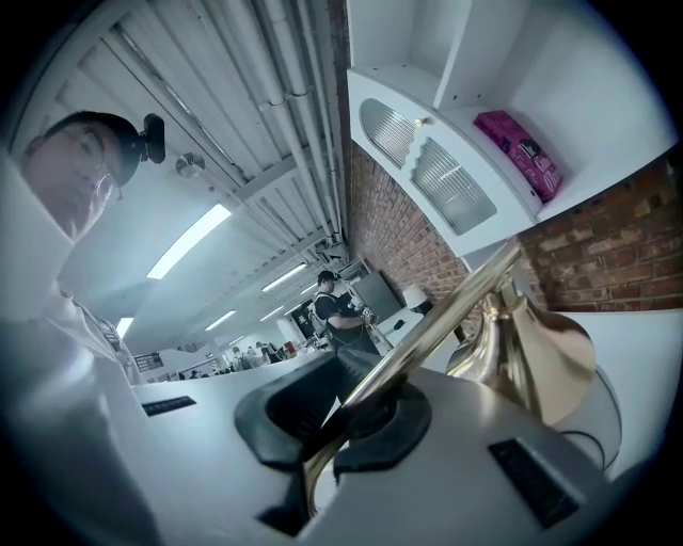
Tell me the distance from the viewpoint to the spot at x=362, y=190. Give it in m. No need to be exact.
1.58 meters
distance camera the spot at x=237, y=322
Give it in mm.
3652 millimeters
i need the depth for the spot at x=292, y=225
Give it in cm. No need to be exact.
280 centimeters
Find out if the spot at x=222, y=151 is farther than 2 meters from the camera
No
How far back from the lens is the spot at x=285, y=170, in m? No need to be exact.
1.49 meters
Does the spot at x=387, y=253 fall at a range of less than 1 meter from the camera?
No
